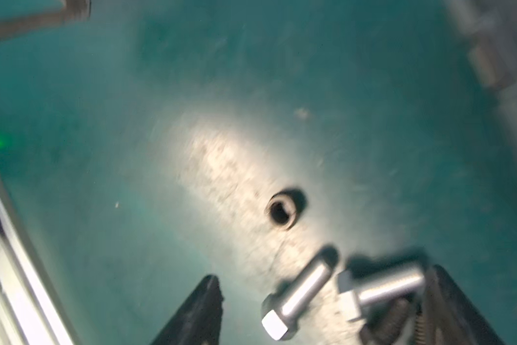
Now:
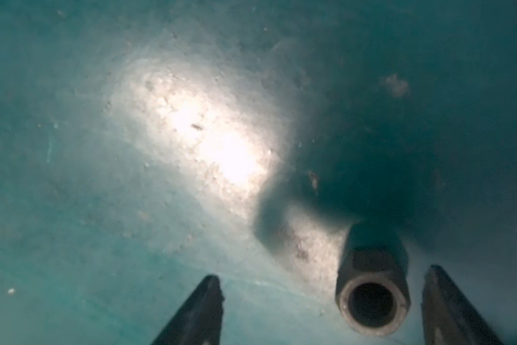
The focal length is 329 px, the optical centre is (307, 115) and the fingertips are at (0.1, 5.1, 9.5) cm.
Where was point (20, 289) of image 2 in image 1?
[121, 204]
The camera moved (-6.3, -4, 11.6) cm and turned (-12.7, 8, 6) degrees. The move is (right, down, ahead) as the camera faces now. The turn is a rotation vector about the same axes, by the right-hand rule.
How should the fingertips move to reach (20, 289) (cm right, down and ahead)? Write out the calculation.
In image 1: (121, 204)
Lens distortion: small
With the camera's turn undone = (121, 204) rotated by (12.7, -8, -6) degrees = (72, 156)
Disparity in y = 156 - 289 = -133 px
Pixels from centre = 156 - 115 = 41 px
Depth = (focal length · move down - pixels from centre · move ahead) / disparity = (329 · (-4) - 41 · 11.6) / (-133) = (-1316 - 475.6) / (-133) = -1791.6 / (-133) = 13.5 cm
Right of the camera ≈ -11.8 cm
Down from the camera ≈ 6.7 cm
From the fingertips = (right, down, depth) - fingertips = (-11.8, 6.7, 13.5) - (0.1, 5.1, 9.5) = (-11.9, 1.6, 4.0) cm
Between the fingers? no
